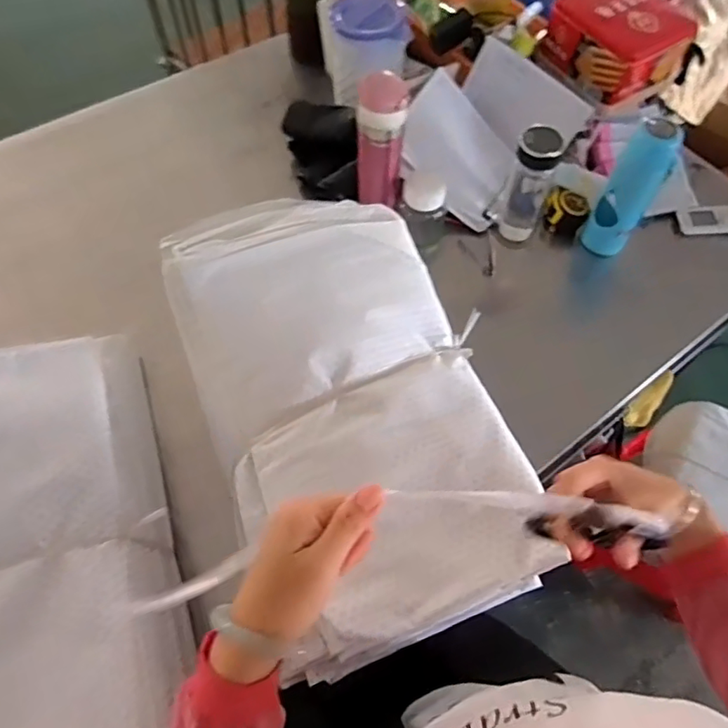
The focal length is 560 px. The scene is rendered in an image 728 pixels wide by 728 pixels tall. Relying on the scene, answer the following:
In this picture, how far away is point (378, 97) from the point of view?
30.14 inches

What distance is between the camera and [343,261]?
0.67 m

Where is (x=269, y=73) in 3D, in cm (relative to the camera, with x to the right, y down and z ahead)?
(-18.4, -57.3, 115.5)

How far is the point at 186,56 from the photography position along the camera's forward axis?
211.9cm

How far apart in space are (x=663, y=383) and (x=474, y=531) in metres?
0.69

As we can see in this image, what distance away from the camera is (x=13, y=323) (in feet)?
2.97

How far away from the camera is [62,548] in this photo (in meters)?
0.53

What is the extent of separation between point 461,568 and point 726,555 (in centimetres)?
21.8

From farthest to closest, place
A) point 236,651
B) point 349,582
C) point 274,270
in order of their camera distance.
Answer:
point 274,270 > point 349,582 > point 236,651

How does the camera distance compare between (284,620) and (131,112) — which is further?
(131,112)

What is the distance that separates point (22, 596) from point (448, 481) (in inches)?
15.87

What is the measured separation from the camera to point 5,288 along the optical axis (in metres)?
0.90

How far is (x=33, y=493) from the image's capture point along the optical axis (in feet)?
1.80

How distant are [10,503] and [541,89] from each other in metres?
0.94

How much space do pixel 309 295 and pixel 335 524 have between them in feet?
1.25

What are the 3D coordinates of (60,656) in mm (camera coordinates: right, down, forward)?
(-256, 248, 469)

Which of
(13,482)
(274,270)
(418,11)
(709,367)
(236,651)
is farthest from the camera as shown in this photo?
(709,367)

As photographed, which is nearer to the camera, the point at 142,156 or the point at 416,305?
the point at 416,305

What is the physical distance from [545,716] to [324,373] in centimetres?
38.4

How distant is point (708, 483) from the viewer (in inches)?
41.04

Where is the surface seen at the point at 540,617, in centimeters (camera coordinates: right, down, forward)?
(44.3, 63.4, 133.0)

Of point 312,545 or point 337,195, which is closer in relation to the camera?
point 312,545

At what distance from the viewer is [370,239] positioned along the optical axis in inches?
26.87
